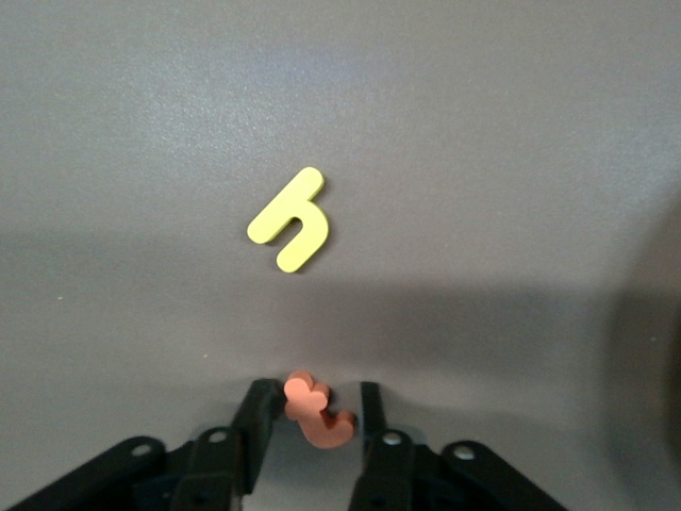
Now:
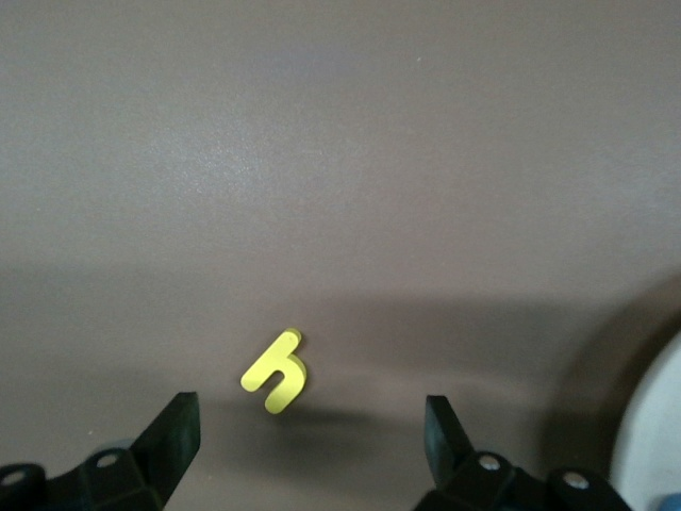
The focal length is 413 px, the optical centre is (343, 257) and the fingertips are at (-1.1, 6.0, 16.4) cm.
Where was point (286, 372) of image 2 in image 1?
[305, 220]
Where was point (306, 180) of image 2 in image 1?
out of view
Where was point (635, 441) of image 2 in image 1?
out of view
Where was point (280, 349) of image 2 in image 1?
[299, 190]
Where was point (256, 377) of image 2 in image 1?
[268, 225]
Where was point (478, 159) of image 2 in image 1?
out of view
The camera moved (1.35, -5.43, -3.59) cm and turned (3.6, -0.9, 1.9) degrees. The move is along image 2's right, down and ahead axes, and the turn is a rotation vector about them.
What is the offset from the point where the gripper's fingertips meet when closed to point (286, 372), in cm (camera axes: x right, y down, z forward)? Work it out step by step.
In image 1: (305, 220)
Lens distortion: small
Corrected for the turn = (305, 220) rotated by (-3.6, 0.9, -1.9) degrees = (311, 247)
Shift in y = 247 − 372 = -125 px
Pixels from centre = 247 − 257 = -10 px
Depth = (focal length × move down − pixels from centre × move ahead) ÷ shift = (413 × (-5.43) − (-10) × (-3.59)) ÷ (-125) = (-2242.59 − 35.9) ÷ (-125) = -2278.49 ÷ (-125) = 18.2 cm
Right of the camera = (x − centre x) × depth ÷ focal length = (286 − 343) × 18.2 ÷ 413 = -2.5 cm
Down from the camera = (y − centre y) × depth ÷ focal length = (372 − 257) × 18.2 ÷ 413 = 5.1 cm
Offset = (right, down, depth) − fingertips = (-2.5, 5.1, 18.2) − (-1.1, 6.0, 16.4) = (-1.4, -0.9, 1.8) cm
Is that point where the fingertips would close? no
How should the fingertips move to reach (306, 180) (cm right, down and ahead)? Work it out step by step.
In image 1: out of view, so can't triangulate
Depth by eye ≈ 18.4 cm
Right of the camera = (x − centre x) × depth ÷ focal length = (306 − 343) × 18.4 ÷ 413 = -1.6 cm
Down from the camera = (y − centre y) × depth ÷ focal length = (180 − 257) × 18.4 ÷ 413 = -3.4 cm
Offset = (right, down, depth) − fingertips = (-1.6, -3.4, 18.4) − (-1.1, 6.0, 16.4) = (-0.5, -9.4, 2.0) cm
Is that point where the fingertips would close? no
